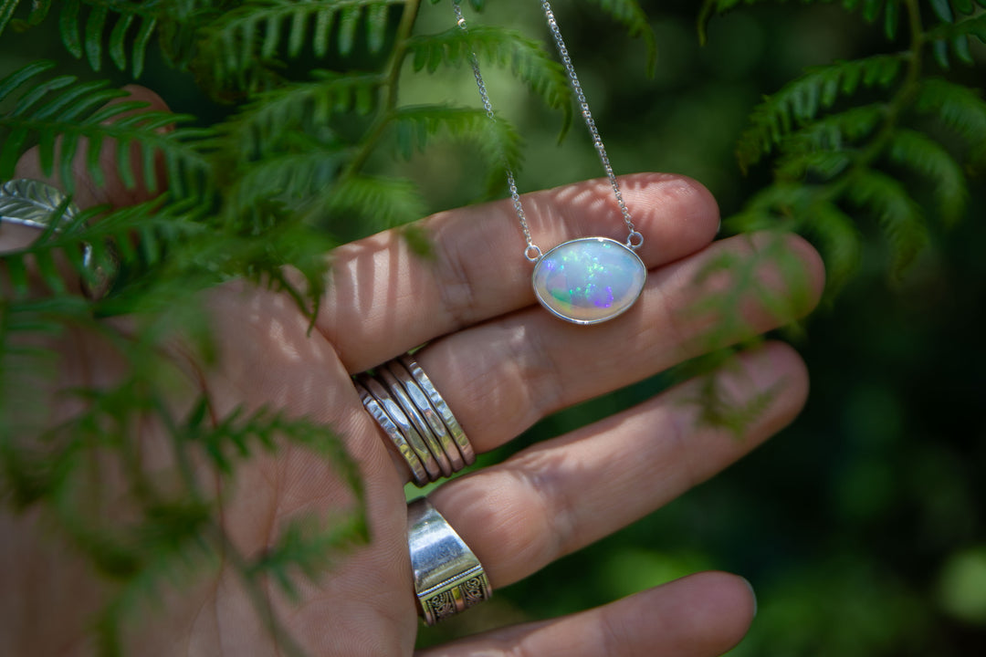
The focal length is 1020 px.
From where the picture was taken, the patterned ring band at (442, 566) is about 16.3 centimeters away.
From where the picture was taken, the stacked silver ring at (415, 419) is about 16.3 centimeters away.
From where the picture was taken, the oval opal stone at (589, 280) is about 15.6 centimeters away.
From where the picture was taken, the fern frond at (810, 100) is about 13.5 centimeters away.
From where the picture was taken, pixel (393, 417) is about 16.1 centimeters away.
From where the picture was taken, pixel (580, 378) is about 16.8 centimeters away.
